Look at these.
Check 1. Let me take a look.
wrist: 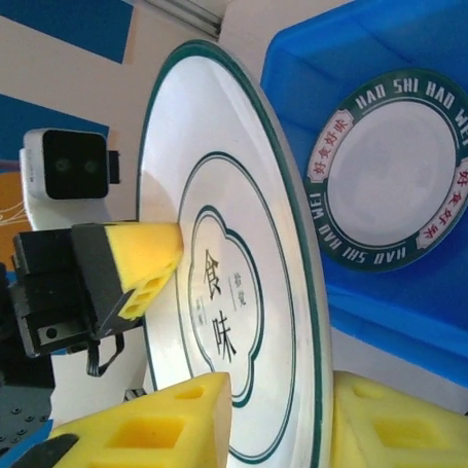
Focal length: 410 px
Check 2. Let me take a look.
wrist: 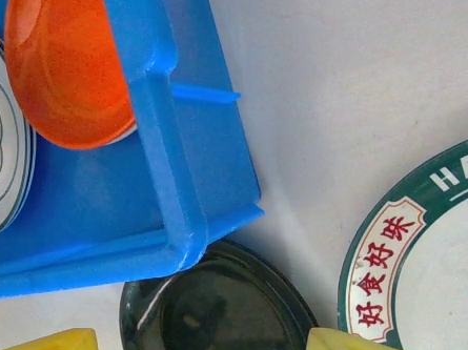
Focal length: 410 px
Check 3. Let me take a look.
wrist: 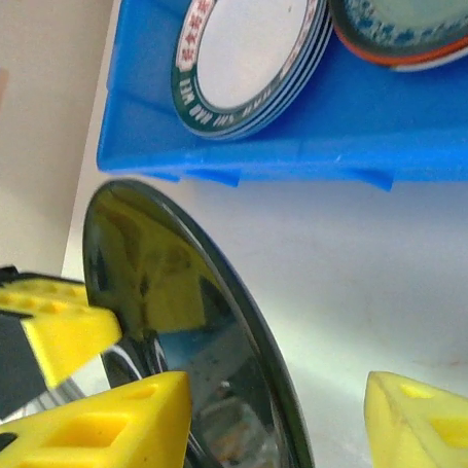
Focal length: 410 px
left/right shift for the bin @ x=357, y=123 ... 2.2 in right.
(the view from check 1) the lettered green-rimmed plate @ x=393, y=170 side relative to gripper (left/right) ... Right.
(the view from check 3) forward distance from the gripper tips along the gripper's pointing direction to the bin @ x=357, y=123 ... 8.6 in.
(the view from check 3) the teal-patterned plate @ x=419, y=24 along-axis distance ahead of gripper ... 7.7 in.
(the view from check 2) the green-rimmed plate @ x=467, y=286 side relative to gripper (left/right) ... Right.
